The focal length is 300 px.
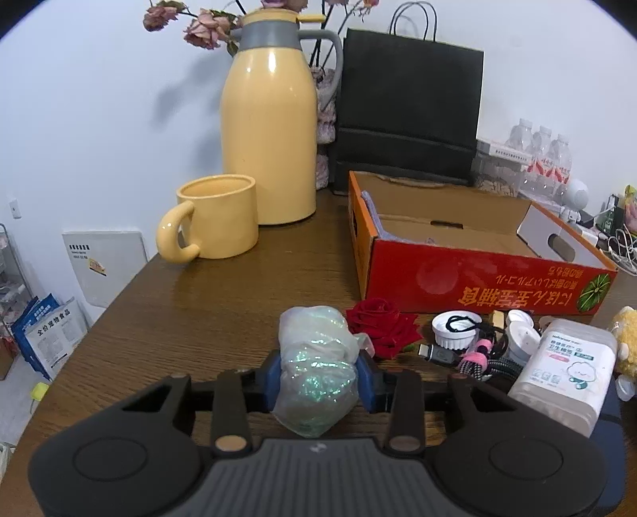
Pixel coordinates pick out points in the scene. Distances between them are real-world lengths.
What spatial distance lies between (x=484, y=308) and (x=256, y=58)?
0.394 m

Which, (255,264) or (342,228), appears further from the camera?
(342,228)

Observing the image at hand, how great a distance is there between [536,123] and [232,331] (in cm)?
76.4

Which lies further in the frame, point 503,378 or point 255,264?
point 255,264

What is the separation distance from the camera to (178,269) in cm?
31.0

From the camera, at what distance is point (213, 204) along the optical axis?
0.288 metres

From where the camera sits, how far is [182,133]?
586 millimetres

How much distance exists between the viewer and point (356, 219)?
0.309 meters

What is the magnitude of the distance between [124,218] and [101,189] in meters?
0.124

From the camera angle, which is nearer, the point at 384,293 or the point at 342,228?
the point at 384,293

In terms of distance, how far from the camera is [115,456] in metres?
0.046

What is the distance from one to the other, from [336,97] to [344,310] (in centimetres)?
41.3

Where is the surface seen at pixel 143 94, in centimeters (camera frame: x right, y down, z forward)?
(-43.7, -48.1, 52.5)

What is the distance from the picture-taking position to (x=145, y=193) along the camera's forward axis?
2.234ft

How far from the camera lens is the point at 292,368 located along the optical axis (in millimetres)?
126

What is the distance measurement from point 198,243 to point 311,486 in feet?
1.026

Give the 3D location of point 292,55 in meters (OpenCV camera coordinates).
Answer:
(-0.034, -0.306, 0.300)

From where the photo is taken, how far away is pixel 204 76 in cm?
50.6

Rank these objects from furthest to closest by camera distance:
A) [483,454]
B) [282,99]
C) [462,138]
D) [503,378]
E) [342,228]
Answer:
1. [462,138]
2. [342,228]
3. [282,99]
4. [503,378]
5. [483,454]

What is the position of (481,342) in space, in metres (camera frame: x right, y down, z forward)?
(0.115, 0.039, 0.185)

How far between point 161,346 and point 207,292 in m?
0.078

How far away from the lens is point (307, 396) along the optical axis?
0.396ft

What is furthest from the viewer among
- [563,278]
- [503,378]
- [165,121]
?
[165,121]
